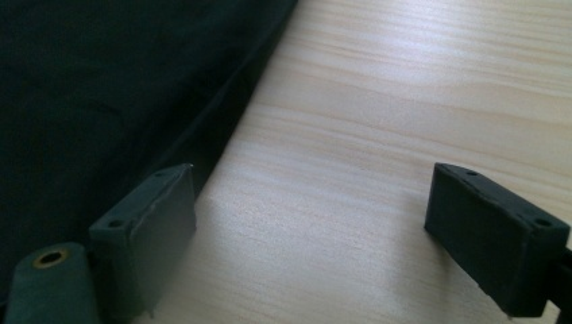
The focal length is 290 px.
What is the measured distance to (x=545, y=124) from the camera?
124mm

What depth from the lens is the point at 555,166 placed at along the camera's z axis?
11.4 centimetres

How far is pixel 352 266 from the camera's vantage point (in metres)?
0.096

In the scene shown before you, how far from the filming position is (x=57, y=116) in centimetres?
11.8

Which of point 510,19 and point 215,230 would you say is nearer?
point 215,230

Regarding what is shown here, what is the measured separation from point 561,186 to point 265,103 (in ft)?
0.394

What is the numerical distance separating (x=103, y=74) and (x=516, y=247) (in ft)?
0.540

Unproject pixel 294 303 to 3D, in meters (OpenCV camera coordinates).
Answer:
(0.003, 0.044, 0.091)

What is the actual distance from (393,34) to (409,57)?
0.017m

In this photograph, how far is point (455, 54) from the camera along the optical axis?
0.471 ft

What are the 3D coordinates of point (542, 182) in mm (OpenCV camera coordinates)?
(98, 8, 111)

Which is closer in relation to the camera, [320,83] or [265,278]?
[265,278]

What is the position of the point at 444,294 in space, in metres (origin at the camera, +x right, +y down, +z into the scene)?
(0.051, 0.043, 0.093)

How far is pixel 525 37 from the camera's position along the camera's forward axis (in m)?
0.150

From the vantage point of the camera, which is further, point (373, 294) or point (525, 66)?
point (525, 66)

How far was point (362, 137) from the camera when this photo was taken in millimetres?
120

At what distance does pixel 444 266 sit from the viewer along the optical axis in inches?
3.83

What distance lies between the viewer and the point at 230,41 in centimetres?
14.0

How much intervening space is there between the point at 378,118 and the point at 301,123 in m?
0.033

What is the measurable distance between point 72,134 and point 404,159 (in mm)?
129

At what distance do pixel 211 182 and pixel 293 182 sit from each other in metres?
0.030
